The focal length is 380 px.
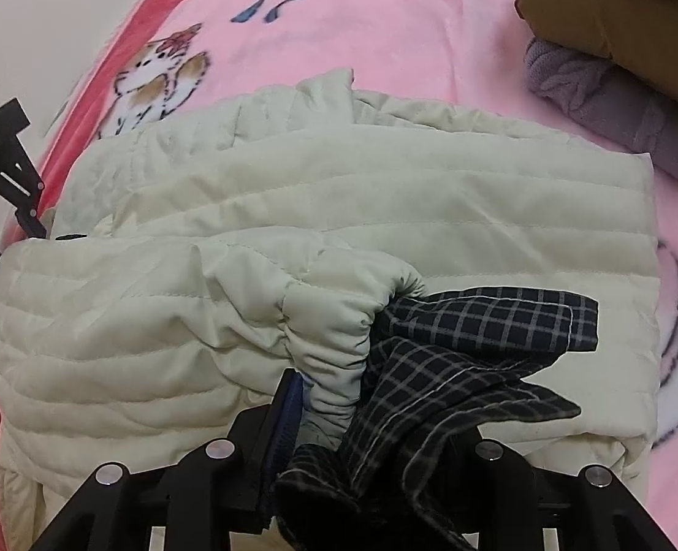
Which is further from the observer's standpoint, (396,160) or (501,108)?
(501,108)

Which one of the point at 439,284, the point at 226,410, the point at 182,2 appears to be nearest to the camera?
the point at 226,410

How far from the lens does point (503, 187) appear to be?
16.4 cm

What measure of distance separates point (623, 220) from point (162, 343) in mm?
232

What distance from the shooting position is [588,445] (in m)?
0.128

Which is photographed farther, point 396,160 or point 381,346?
point 396,160

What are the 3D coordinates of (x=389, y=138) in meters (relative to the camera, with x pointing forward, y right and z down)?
(0.183, 0.025, -0.070)

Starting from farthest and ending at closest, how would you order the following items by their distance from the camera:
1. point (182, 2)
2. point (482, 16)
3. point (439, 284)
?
point (182, 2)
point (482, 16)
point (439, 284)

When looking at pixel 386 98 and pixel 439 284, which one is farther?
pixel 386 98

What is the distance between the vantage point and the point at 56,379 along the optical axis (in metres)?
0.152

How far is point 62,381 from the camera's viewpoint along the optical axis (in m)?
0.152

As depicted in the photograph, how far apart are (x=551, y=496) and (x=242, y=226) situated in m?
0.176

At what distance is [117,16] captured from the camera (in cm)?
74.5

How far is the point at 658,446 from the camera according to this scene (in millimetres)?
146

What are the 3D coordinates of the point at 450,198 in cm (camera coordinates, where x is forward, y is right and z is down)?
(16.9, 5.2, -3.7)

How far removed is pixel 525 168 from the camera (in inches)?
6.45

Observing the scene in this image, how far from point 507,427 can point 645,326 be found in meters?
0.095

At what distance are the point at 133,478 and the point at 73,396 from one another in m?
0.128

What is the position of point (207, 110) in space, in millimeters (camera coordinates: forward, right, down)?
(242, -96, -121)

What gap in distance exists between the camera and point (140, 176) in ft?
0.793

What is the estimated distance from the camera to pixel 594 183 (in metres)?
0.159

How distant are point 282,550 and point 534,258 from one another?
0.203 meters

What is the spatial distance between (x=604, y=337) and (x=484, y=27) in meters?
0.317
